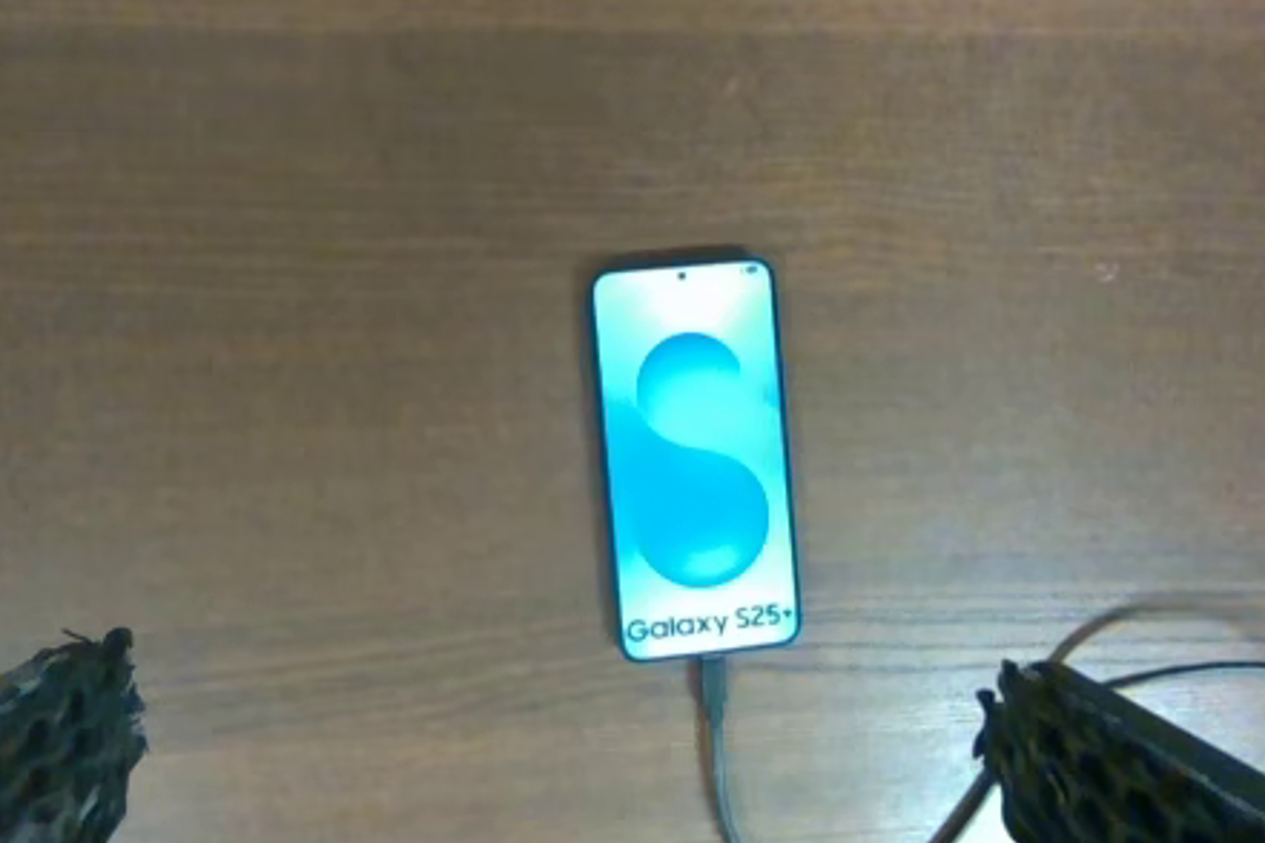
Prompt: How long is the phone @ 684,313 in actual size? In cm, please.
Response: It measures roughly 15.9 centimetres.

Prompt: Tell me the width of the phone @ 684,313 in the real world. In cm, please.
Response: Approximately 7.6 centimetres.

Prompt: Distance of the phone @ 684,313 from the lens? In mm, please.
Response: Around 373 millimetres.

